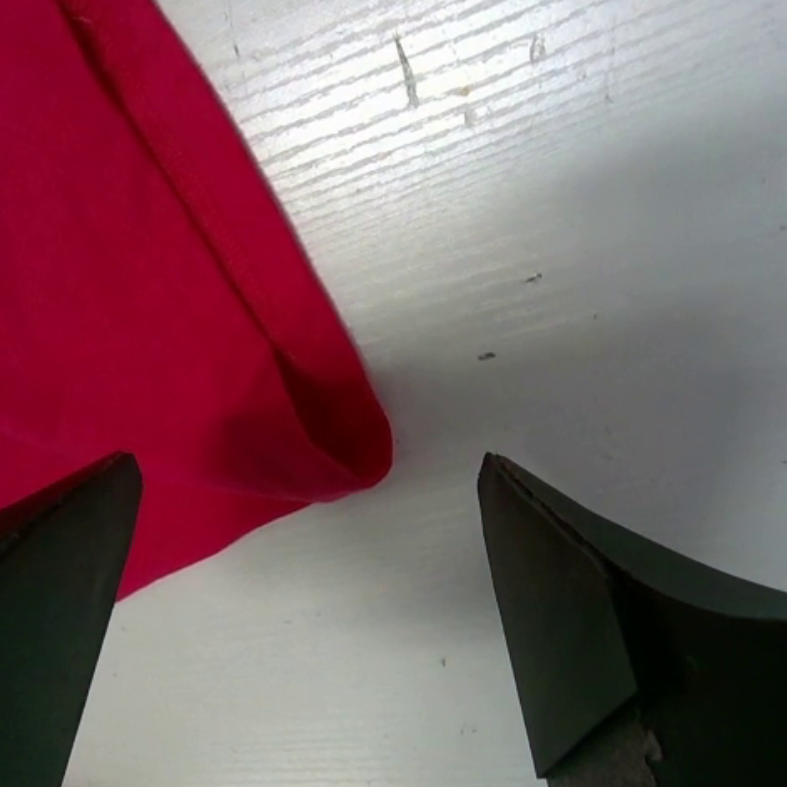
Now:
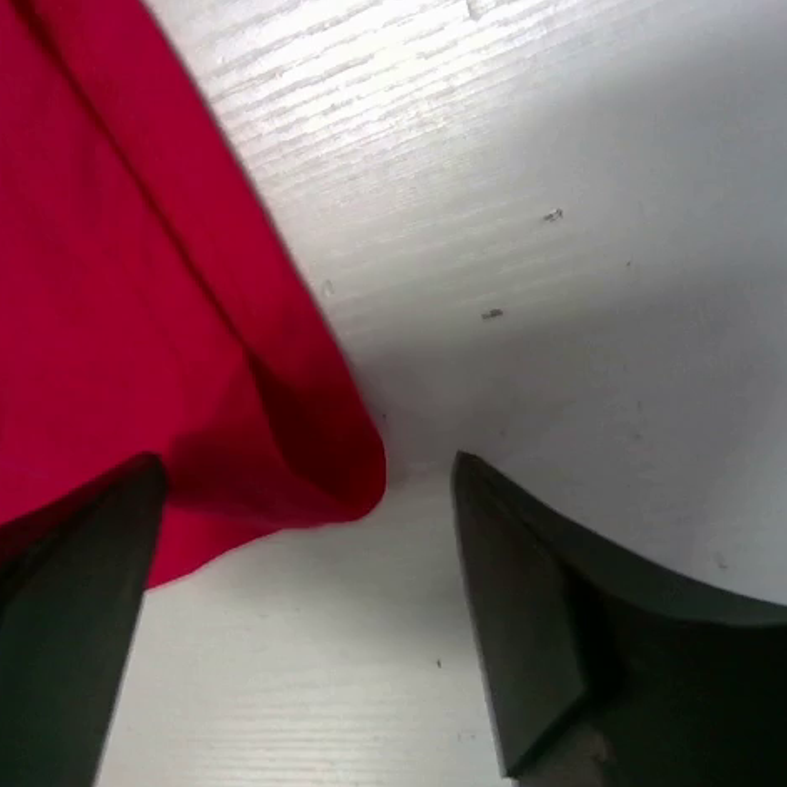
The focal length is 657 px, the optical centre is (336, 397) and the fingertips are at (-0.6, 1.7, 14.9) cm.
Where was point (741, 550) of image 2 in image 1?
[705, 549]
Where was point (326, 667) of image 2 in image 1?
[341, 659]
